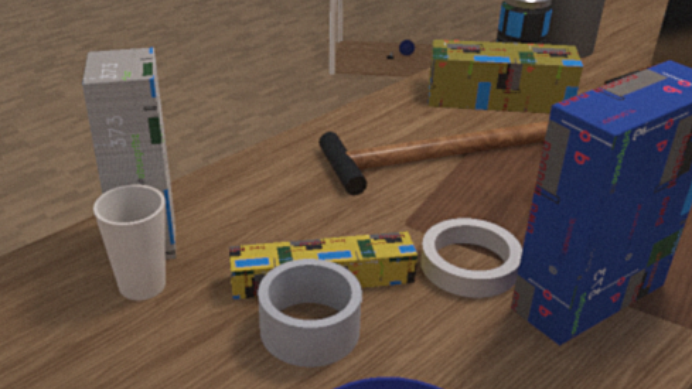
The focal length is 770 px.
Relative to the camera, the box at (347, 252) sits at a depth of 75.6 centimeters.
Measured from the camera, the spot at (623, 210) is 65.5 centimeters away.
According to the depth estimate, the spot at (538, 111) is 108.5 centimeters from the camera.
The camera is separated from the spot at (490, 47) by 109.0 centimeters.
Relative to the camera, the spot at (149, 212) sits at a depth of 74.1 centimeters.
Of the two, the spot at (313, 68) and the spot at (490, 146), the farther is the spot at (313, 68).
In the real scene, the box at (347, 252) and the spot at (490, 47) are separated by 46.9 centimeters, point to point.
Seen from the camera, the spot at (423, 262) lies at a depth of 78.8 centimeters.
